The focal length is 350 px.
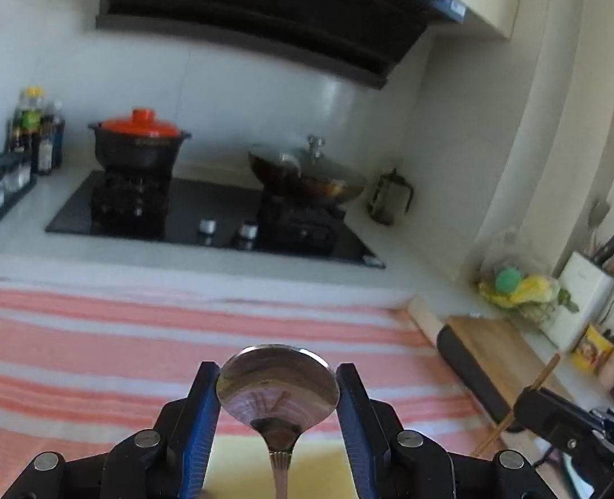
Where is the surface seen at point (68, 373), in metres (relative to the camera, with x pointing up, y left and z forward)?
(-0.155, 0.307, 0.351)

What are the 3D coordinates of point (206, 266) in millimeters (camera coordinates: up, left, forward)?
(-29, 177, 597)

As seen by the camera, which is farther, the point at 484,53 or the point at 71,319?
the point at 484,53

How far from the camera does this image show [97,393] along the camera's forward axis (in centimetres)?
34.6

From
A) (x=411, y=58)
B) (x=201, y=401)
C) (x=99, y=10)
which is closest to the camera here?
(x=201, y=401)

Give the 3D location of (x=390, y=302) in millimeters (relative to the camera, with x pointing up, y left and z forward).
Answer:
(-116, -187, 756)

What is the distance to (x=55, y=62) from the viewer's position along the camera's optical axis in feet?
2.37

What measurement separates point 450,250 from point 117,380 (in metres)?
0.90

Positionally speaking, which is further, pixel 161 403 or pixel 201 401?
pixel 161 403

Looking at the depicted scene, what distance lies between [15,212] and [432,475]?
819 mm

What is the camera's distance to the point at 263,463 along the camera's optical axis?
9.99 inches

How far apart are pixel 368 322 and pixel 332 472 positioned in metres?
0.44

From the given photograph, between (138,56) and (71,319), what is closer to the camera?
(71,319)

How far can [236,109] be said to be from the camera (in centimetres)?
101.0

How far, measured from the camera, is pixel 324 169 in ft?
2.67

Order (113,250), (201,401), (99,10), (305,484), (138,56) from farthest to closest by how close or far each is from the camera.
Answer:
1. (138,56)
2. (99,10)
3. (113,250)
4. (305,484)
5. (201,401)

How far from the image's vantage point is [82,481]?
53 millimetres

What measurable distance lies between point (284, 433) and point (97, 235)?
2.037 ft

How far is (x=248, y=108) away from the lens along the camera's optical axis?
102.0cm

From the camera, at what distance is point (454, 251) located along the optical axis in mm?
947

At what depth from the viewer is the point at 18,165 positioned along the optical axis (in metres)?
0.59

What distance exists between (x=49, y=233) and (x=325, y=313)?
0.56 meters

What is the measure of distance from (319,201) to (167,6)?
2.193 feet
